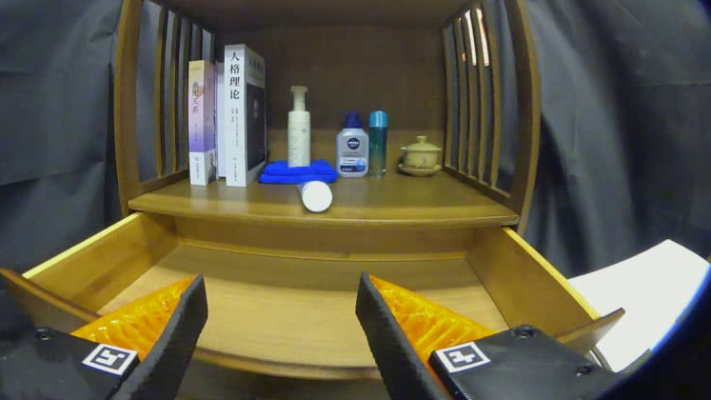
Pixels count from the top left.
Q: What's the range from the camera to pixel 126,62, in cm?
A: 29.9 centimeters
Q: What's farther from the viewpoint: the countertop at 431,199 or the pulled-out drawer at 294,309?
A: the countertop
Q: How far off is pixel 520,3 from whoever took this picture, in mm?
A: 286 millimeters
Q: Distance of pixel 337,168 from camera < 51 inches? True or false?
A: true
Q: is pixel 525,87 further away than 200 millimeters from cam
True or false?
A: true
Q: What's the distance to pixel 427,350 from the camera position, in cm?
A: 9.7 centimeters
